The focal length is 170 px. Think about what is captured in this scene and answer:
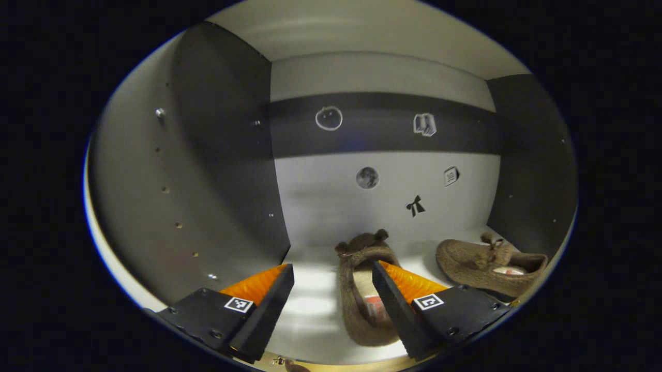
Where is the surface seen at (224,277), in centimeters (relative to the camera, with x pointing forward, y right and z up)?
(11.5, -10.4, -9.9)

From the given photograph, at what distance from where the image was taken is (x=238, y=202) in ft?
0.543

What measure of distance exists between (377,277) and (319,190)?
0.620 ft

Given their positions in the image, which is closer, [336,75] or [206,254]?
[206,254]

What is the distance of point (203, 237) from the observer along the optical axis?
103mm

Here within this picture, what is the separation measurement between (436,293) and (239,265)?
0.609ft

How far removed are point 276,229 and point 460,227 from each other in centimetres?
37.9

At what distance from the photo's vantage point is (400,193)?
0.265m

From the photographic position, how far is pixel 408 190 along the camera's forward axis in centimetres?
26.2

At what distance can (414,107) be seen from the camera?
0.213 m

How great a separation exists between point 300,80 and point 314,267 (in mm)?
368

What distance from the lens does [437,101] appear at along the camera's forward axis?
0.658ft

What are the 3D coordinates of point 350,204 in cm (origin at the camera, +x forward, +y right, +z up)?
(28.3, 3.5, -3.2)

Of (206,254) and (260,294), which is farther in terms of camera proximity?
(206,254)

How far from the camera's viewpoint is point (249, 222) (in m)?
0.185

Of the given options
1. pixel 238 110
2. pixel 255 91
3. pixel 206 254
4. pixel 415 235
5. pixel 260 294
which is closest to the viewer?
pixel 260 294

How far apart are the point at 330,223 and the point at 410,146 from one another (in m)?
0.208

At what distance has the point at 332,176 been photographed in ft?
0.885

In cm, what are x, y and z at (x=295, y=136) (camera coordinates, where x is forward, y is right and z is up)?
(25.3, -5.8, 9.7)

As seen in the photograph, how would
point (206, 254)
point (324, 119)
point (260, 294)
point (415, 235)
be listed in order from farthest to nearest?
point (415, 235), point (324, 119), point (206, 254), point (260, 294)

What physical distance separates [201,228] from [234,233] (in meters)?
0.050

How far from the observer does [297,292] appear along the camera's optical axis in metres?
0.202

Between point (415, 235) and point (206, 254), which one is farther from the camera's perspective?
point (415, 235)
